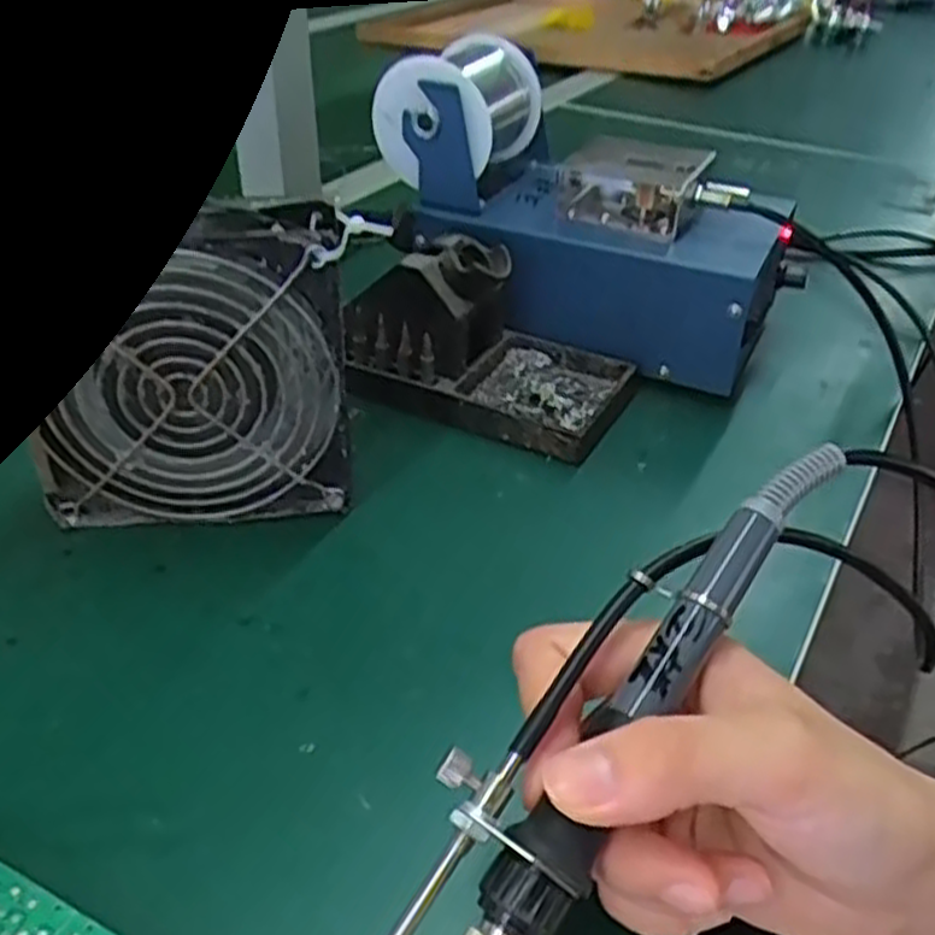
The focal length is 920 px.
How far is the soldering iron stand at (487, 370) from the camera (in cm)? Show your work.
Opposite edges: (349, 300), (635, 391)
True size ≈ 14.3 cm
Apparent size = √((635 − 349)² + (391 − 300)²) = 300 px
Distance = focal length × true size / apparent size = 920 × 14.3 / 300 = 43.9 cm
